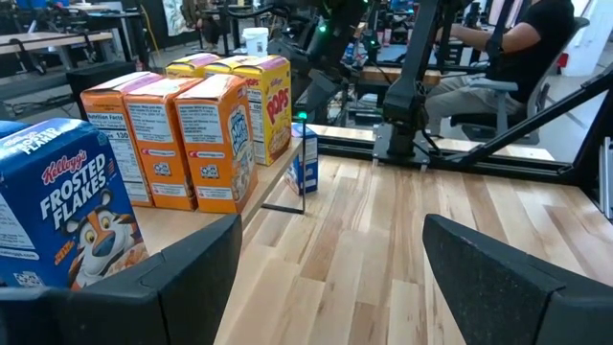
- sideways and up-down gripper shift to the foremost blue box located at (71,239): 6 inches to the left, 2 inches down
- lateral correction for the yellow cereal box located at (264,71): Left
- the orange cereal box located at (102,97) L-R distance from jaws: 7 inches to the left
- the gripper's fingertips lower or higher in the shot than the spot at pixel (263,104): Lower
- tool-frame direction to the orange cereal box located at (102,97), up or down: Up
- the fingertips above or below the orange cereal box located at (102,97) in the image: Below
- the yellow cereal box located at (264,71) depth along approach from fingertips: 10 inches
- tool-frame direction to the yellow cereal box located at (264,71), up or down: Up
